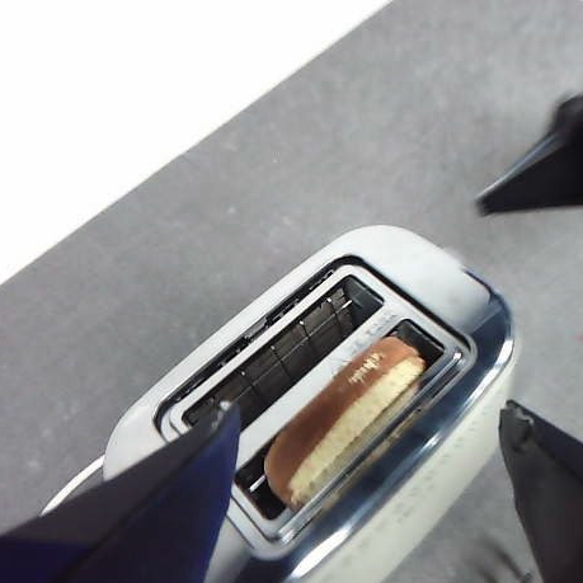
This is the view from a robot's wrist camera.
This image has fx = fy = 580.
> real length of the bread at (313, 447)? [m] A rough figure will do. Tell me briefly.
About 0.10 metres.
> Quick one: the bread at (313, 447) or the toaster at (380, 282), which is farther out from the camera? Answer in a sentence.
The toaster is the farther one.
> How far is the toaster at (380, 282) from the bread at (313, 447)? [m] A rough figure will do. Tell me briefly.
Straight line: 0.14 metres.
